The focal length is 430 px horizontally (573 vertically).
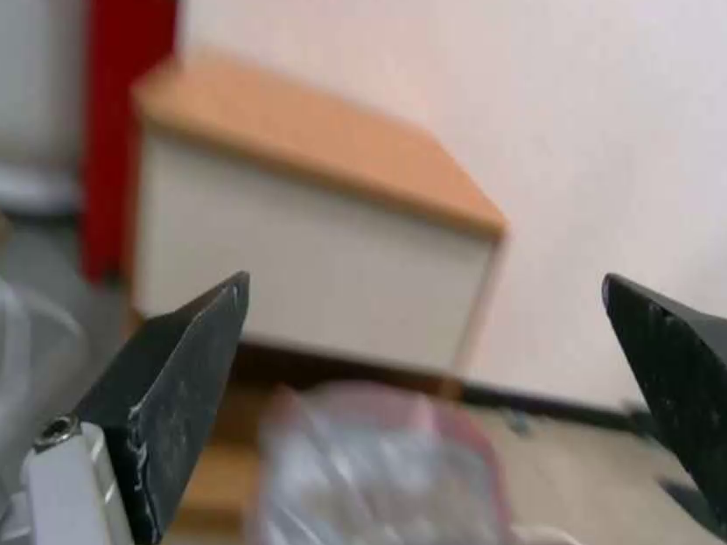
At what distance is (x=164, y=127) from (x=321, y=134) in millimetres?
185

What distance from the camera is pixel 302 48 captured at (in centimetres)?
69.9

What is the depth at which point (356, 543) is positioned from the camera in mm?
317

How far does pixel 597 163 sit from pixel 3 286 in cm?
116.3

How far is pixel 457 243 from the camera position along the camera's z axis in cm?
46.6

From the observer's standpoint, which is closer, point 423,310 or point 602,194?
point 423,310

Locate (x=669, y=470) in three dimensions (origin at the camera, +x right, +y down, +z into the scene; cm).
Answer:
(78.3, 37.9, 104.6)

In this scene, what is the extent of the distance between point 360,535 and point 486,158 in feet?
2.03

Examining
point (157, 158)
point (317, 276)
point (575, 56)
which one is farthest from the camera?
point (575, 56)

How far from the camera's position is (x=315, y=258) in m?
0.45

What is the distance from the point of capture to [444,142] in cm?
78.2

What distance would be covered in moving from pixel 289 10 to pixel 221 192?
369mm

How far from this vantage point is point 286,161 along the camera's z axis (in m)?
0.40

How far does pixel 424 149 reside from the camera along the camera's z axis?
0.67 m

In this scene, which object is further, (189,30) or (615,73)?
(615,73)

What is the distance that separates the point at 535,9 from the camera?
2.389 ft

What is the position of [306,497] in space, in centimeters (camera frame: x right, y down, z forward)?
(-4.2, 12.6, 32.2)
